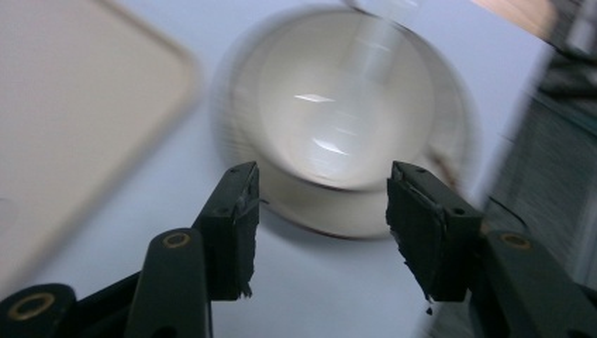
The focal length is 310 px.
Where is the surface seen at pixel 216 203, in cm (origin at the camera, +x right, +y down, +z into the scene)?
(-2.0, 0.8, 7.7)

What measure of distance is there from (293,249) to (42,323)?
169mm

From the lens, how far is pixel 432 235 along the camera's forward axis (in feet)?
0.248

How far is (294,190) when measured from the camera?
209 millimetres

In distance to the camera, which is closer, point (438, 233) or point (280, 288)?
point (438, 233)

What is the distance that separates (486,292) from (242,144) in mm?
175

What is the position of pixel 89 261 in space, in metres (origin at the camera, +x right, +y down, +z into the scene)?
(-0.132, 0.058, 0.192)

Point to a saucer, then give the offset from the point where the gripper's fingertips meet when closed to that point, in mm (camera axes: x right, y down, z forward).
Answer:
(330, 216), offset (14, 24, 98)

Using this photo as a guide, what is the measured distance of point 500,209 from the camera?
94.7cm

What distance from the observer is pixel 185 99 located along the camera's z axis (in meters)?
0.234

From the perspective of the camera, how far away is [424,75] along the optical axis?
0.819 ft

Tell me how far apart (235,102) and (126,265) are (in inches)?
5.13

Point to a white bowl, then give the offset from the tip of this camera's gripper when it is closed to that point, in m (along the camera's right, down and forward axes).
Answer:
(345, 106), offset (0.029, -0.058, 0.129)

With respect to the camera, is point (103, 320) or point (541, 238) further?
point (541, 238)

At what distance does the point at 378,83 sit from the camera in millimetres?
247

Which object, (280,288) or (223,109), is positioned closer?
(280,288)

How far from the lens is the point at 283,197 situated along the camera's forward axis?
20.9 centimetres

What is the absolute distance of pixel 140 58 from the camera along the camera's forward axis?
23.8 cm

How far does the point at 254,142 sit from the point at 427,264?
154 millimetres
